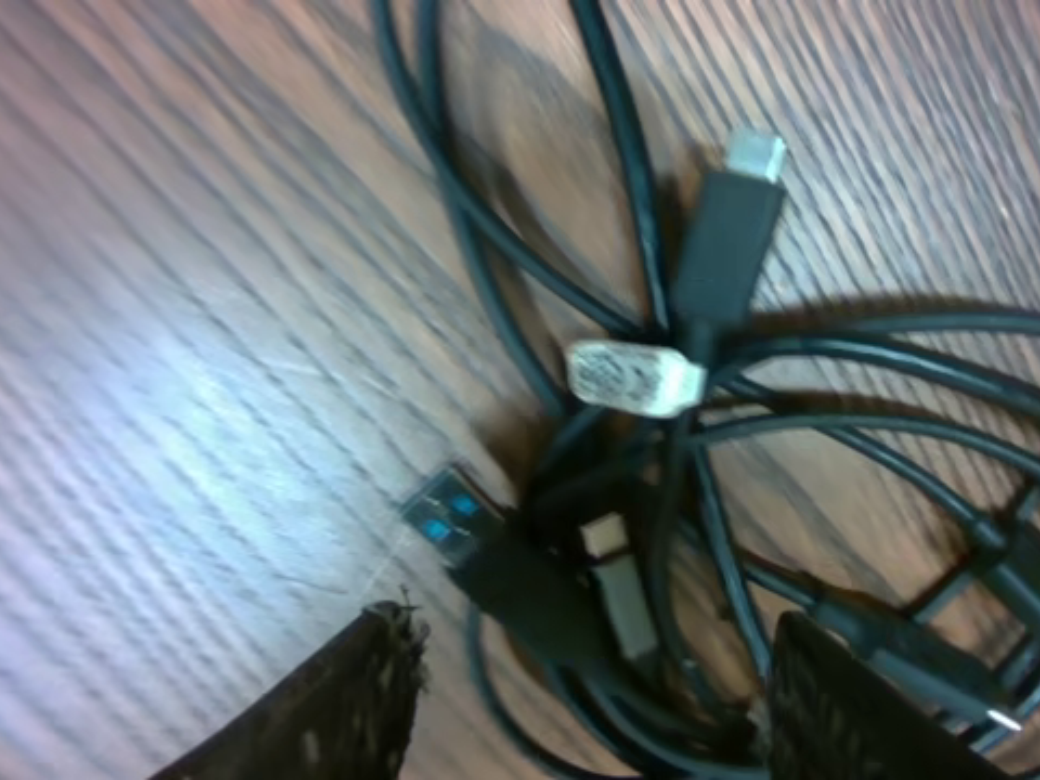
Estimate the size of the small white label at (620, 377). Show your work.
True span ≈ 2.3 cm
Edge pixels: (568, 371), (703, 387)
Span in the image = √((703 - 568)² + (387 - 371)²) = 136 px
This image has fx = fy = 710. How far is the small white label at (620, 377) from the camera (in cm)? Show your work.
Distance from the camera = focal length × true span / span in the image = 710 × 2.3 / 136 = 12.0 cm
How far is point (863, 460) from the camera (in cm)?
13.3
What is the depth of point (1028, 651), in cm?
13.9
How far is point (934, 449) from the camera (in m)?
0.13
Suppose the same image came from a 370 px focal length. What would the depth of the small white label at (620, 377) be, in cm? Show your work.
Distance from the camera = focal length × true span / span in the image = 370 × 2.3 / 136 = 6.3 cm
